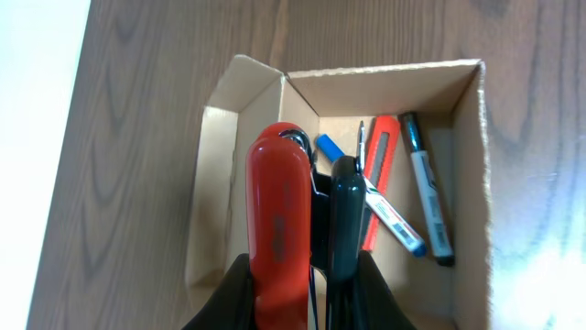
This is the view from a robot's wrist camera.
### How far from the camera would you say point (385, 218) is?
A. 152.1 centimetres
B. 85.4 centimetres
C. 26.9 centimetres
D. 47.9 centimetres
C.

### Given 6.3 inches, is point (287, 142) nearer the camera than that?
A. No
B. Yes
B.

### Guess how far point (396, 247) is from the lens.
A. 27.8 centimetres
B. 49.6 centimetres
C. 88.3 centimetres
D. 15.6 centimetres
A.

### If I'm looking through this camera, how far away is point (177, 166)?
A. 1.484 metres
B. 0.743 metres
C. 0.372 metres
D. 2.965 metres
C.

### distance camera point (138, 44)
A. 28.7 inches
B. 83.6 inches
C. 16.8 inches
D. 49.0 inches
C.

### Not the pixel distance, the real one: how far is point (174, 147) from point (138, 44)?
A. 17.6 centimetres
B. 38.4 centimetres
A.

